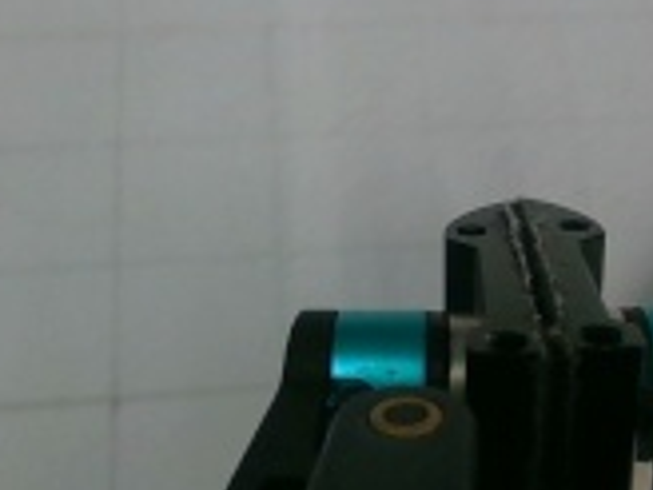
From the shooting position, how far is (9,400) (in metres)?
0.126

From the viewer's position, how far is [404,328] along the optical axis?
0.077m

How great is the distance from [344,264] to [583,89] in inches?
1.95

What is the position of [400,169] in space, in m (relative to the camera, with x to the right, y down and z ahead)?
(0.012, -0.012, 0.135)

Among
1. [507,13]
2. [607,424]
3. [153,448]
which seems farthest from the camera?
[507,13]

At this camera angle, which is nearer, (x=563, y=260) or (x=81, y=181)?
(x=563, y=260)

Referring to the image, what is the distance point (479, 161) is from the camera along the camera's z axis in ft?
0.445

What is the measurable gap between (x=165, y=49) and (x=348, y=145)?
3.4 cm

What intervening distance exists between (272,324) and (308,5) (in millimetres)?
54

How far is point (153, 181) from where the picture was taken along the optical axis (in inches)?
5.34

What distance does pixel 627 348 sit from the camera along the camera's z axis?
2.74 inches

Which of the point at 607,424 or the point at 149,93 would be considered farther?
the point at 149,93

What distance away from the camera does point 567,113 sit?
0.453 feet

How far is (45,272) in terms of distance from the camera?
0.131 metres

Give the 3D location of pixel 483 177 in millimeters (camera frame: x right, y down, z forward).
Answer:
(25, -11, 135)

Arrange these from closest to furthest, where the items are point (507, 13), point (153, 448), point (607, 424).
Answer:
point (607, 424), point (153, 448), point (507, 13)

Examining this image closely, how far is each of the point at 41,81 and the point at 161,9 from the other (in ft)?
0.072

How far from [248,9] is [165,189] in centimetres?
3.4

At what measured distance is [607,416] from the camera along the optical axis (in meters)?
0.071

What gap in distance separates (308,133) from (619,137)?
0.050m

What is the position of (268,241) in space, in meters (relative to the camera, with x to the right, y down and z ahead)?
(-0.008, -0.001, 0.132)

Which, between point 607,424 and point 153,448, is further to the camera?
point 153,448

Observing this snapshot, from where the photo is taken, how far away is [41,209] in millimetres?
135
